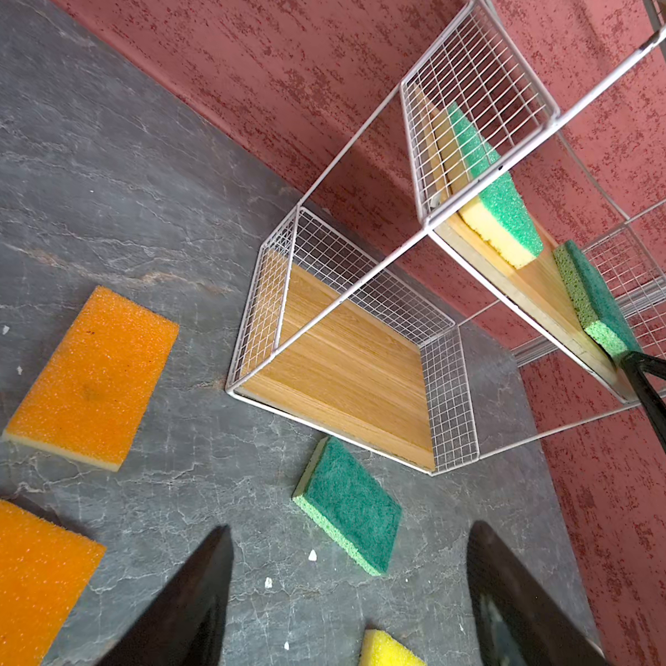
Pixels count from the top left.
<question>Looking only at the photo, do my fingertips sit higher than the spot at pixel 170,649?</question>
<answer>Yep.</answer>
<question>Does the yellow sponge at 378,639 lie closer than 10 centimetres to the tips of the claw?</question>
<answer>Nope.</answer>
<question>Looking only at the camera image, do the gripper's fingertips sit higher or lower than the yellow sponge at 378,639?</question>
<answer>The gripper's fingertips are higher in the camera image.</answer>
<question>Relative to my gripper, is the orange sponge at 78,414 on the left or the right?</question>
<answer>Relative to my fingers, the orange sponge at 78,414 is on my left.</answer>
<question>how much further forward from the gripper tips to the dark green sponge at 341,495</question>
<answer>In the gripper's forward direction, the gap from the tips to the dark green sponge at 341,495 measures 7.8 inches.</answer>
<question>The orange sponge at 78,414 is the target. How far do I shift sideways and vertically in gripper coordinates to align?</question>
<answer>The in-plane displacement from the gripper axis to the orange sponge at 78,414 amounts to 7.0 inches left and 2.8 inches down.</answer>
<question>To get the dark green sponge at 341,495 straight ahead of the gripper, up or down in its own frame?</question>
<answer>In the end effector's frame, the vertical direction toward the dark green sponge at 341,495 is down.</answer>
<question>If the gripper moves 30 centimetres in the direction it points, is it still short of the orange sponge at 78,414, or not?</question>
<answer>Nope.</answer>
